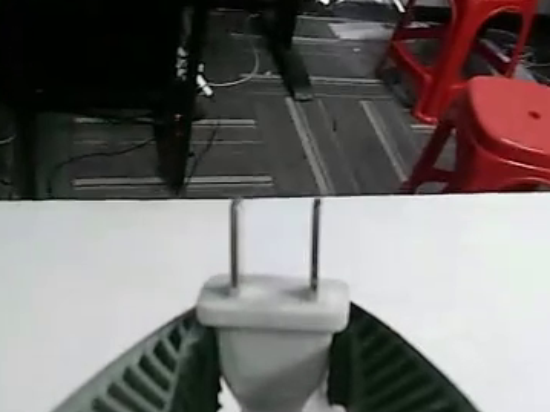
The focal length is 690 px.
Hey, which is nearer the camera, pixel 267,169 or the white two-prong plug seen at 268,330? The white two-prong plug seen at 268,330 is closer to the camera.
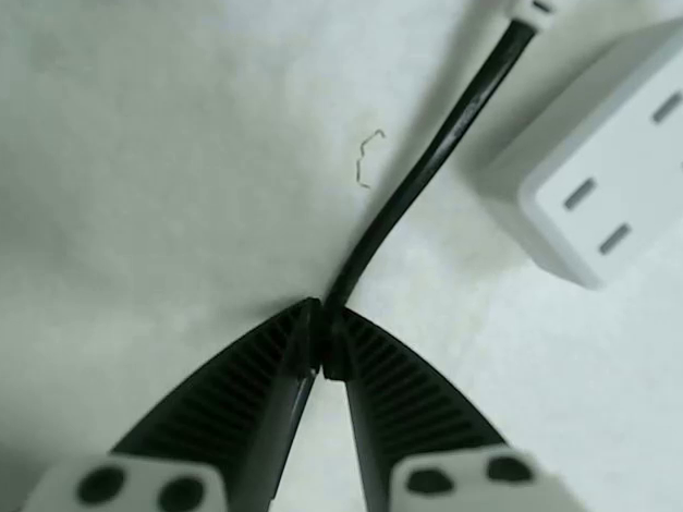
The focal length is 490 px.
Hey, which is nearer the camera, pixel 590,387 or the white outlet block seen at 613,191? The white outlet block seen at 613,191 is closer to the camera.
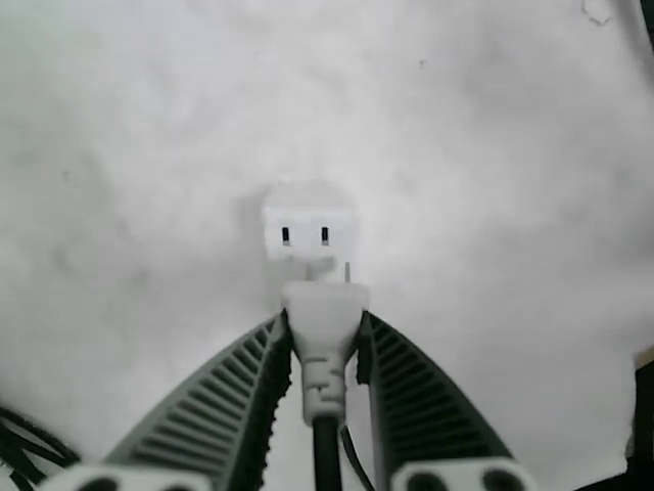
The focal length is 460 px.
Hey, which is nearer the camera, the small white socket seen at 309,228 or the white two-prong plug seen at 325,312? The white two-prong plug is closer to the camera.
